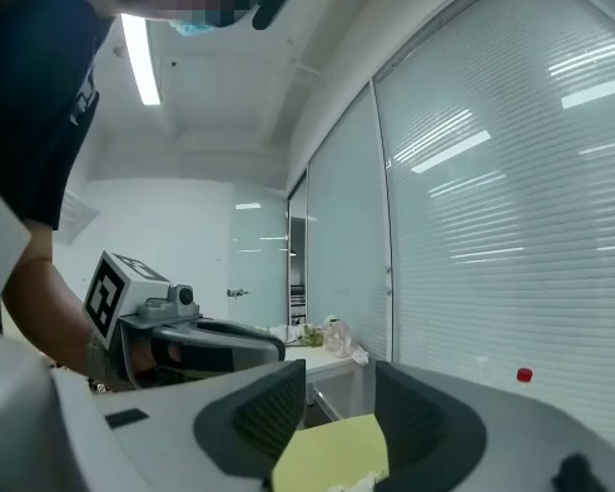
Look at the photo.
Input: The surface at column 192, row 311 or the surface at column 276, row 257, farther from camera?
Output: The surface at column 276, row 257
Input: Quick one: depth of the surface at column 292, row 117? [feet]
Output: Roughly 9.0 feet
Input: From where this photo was taken, how far away is the surface at column 269, row 301? [feet]
Output: Roughly 8.5 feet
Input: The surface at column 304, row 164 closer than 20 feet to the lens? (yes/no)
Output: Yes
Input: Would you say the surface at column 226, row 203 or the surface at column 402, row 100 is farther from the camera?
Output: The surface at column 226, row 203
